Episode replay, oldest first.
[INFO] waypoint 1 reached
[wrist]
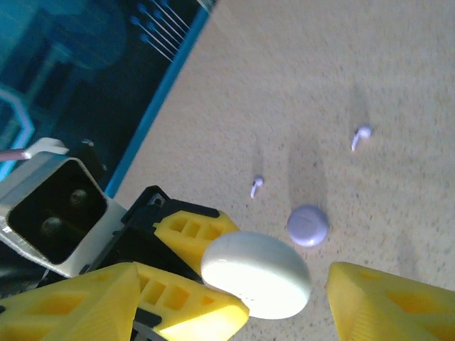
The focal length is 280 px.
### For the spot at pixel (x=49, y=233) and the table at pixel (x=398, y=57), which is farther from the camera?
The table at pixel (x=398, y=57)

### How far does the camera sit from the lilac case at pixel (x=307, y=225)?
Around 12.8in

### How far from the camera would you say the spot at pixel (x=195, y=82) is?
Around 25.4in

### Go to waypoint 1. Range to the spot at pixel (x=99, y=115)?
Around 27.2in

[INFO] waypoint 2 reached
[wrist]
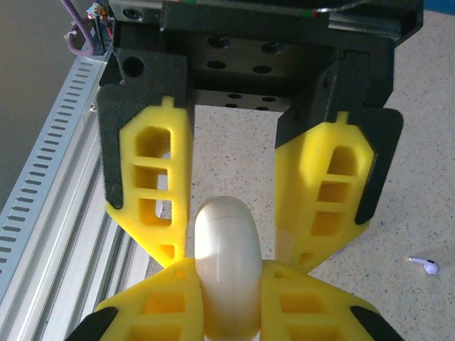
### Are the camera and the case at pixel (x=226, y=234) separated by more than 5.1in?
No

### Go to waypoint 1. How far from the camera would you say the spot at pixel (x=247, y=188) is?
Around 16.9in

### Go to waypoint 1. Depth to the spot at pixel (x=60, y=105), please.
Around 24.7in

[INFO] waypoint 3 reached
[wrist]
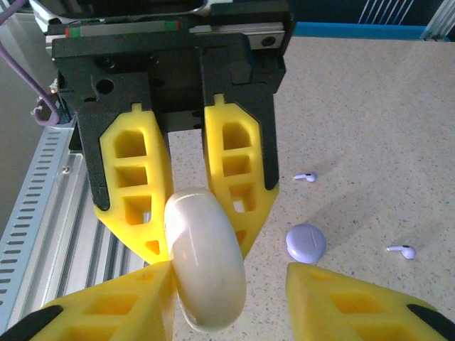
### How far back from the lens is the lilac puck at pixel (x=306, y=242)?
Around 13.3in

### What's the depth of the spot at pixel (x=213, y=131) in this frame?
Around 4.0in

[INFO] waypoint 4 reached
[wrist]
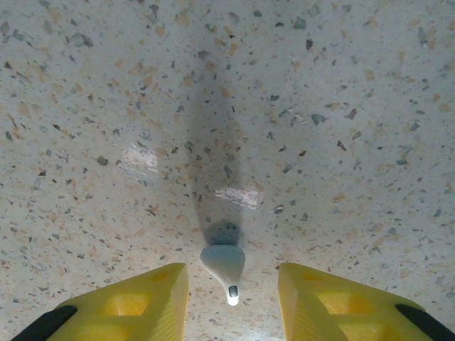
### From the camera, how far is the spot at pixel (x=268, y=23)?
Around 2.9in

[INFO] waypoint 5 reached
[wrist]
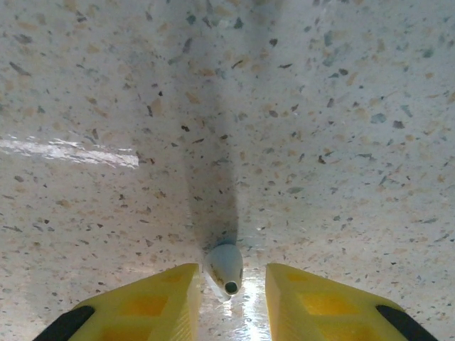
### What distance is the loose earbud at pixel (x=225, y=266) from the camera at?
Around 3.6in

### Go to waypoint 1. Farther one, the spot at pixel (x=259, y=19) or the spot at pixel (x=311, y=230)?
The spot at pixel (x=259, y=19)

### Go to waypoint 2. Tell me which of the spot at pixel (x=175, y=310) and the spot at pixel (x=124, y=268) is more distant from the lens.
The spot at pixel (x=124, y=268)

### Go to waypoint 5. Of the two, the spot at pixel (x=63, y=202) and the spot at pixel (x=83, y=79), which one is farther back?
The spot at pixel (x=63, y=202)

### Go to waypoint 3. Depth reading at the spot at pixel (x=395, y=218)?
Around 15.2in

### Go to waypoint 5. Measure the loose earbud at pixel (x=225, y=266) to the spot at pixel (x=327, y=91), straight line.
Around 2.4in

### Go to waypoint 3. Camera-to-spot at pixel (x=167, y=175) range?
Around 4.2in

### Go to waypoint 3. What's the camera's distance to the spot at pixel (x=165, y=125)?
Around 5.8in

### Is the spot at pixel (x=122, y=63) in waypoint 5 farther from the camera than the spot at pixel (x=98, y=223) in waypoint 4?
No

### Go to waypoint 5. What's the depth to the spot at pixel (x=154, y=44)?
Around 2.5in

